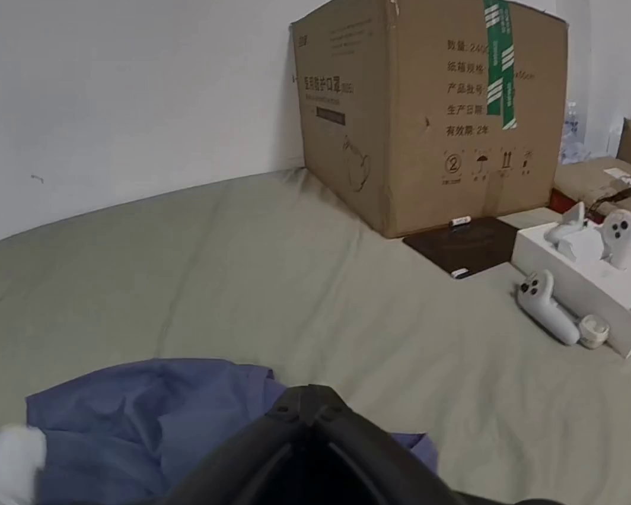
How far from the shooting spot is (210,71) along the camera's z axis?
91.8cm

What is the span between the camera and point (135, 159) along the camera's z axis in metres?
0.96

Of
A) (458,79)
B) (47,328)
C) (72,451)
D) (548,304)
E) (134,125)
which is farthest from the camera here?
(134,125)

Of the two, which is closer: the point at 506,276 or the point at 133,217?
the point at 506,276

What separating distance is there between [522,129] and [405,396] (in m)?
0.63

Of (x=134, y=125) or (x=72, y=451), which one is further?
(x=134, y=125)

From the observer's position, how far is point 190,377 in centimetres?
36.3

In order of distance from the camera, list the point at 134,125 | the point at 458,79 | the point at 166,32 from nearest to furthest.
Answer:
1. the point at 458,79
2. the point at 166,32
3. the point at 134,125

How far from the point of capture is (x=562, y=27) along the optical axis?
537 millimetres

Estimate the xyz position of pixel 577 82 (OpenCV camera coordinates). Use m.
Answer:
(1.320, -0.844, 1.215)

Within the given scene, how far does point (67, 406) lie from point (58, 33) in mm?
1046

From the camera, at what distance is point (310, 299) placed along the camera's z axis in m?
0.50

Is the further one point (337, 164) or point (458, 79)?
point (337, 164)

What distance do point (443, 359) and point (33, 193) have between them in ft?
4.09

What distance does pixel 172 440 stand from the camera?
29.5cm

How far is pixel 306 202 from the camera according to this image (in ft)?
2.76

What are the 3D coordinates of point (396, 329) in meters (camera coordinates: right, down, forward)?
(0.108, 0.101, 0.432)

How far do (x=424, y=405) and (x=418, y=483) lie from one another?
1.009 feet

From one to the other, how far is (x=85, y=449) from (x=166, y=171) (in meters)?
0.91

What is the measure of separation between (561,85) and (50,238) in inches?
56.30

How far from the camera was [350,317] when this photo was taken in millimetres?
460

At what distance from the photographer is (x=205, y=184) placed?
3.426 ft

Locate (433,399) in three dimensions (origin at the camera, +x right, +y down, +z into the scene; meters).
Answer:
(0.129, 0.160, 0.333)
